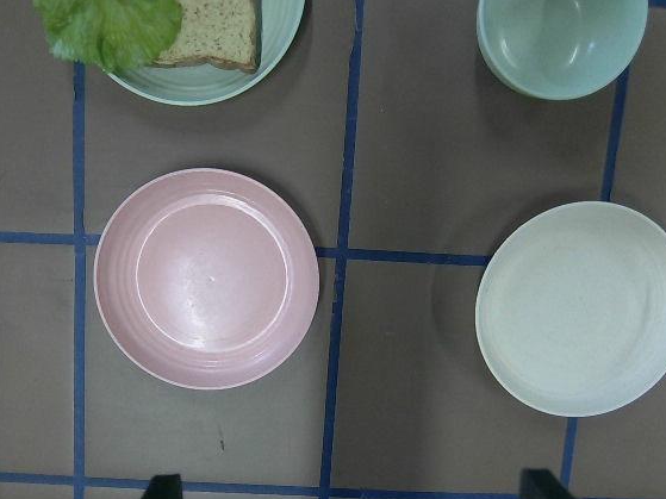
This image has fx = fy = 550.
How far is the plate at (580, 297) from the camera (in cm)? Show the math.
True size ≈ 20.1 cm
Opposite edges: (579, 203), (579, 416)
Apparent size = 416 - 203 = 213 px
Depth = focal length * true size / apparent size = 550 * 20.1 / 213 = 51.9 cm
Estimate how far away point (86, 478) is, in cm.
54.7
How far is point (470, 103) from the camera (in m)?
0.501
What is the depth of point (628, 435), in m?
0.553
